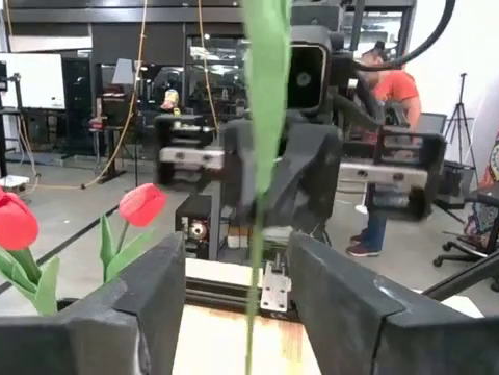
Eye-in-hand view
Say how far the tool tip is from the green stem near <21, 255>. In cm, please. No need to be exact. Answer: Around 25 centimetres to the green stem near <21, 255>.
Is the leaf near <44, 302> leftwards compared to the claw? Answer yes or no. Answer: Yes
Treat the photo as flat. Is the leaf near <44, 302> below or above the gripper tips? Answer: In the photo, the leaf near <44, 302> is below the gripper tips.
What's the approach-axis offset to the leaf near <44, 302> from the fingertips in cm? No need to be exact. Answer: 16 centimetres along the approach axis.
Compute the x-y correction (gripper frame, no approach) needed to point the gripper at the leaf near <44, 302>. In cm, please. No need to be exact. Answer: In the tool frame, pointing the fingers straight at the leaf near <44, 302> calls for a shift of 16 centimetres to the left and 15 centimetres down.
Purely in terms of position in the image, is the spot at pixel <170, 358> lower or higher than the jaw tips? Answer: The spot at pixel <170, 358> is lower in the image.
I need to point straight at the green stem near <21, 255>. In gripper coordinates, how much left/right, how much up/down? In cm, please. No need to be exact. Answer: You'd move 17 centimetres to the left and 10 centimetres down.
